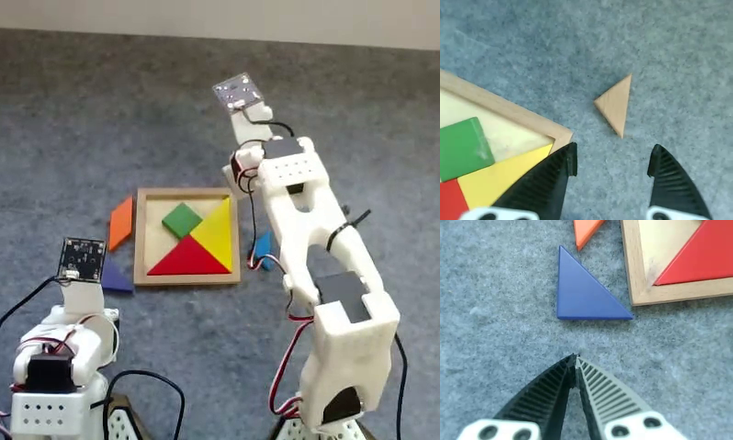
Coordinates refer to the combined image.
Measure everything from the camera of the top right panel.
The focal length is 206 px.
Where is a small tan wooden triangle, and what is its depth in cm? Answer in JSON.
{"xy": [617, 105], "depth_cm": 15.1}
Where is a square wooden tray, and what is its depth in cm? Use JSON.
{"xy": [508, 110], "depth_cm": 14.6}
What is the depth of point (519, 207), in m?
0.08
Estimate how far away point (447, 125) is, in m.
0.15
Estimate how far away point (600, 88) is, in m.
0.16
